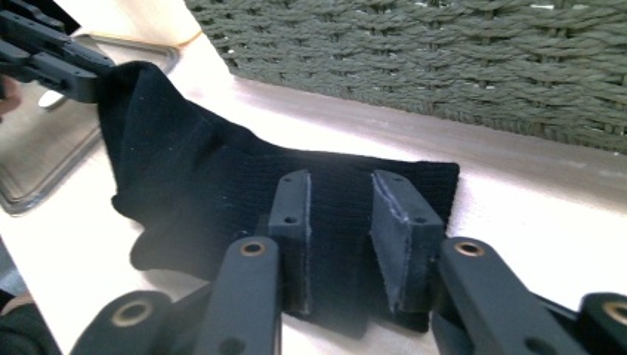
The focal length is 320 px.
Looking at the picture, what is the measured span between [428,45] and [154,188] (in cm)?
16.4

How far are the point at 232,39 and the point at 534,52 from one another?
0.579 ft

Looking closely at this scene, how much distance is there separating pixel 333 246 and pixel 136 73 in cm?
19.8

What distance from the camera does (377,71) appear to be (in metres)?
0.17

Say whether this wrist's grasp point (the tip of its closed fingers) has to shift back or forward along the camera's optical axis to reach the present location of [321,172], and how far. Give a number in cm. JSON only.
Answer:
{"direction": "forward", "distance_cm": 5.1}

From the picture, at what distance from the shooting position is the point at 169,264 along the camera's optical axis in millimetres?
164

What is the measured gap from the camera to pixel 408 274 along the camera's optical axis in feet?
0.23

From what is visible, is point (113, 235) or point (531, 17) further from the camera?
point (113, 235)

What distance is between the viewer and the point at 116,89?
0.24 metres

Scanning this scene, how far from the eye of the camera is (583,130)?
126 mm

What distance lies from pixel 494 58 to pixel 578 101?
34 millimetres

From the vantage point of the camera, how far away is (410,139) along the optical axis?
6.46 inches

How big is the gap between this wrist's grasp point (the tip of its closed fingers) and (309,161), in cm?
6.0

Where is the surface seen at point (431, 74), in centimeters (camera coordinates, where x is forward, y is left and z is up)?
(14.7, -5.4, 4.6)

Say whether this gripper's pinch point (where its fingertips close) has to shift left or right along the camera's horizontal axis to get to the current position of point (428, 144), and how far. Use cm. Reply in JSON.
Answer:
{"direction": "right", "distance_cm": 4.8}

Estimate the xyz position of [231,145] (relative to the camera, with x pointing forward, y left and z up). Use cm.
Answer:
(19.8, 5.0, 1.9)

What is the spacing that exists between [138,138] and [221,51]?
9.0 centimetres

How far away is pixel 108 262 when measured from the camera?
19.3 cm

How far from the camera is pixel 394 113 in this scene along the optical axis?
178 millimetres

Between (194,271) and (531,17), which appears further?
(194,271)

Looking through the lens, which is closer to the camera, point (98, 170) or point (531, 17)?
point (531, 17)

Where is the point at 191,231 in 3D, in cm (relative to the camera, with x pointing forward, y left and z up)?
(16.9, 6.4, -2.9)

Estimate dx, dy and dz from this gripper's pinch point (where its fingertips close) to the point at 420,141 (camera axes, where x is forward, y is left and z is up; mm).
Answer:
(49, -45, 24)

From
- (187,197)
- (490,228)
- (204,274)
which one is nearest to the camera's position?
(490,228)

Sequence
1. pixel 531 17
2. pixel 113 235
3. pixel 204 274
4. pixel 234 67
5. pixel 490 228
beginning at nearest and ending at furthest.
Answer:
pixel 531 17, pixel 490 228, pixel 204 274, pixel 113 235, pixel 234 67

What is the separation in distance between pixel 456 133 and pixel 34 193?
31.7 cm

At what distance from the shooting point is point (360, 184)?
0.15 meters
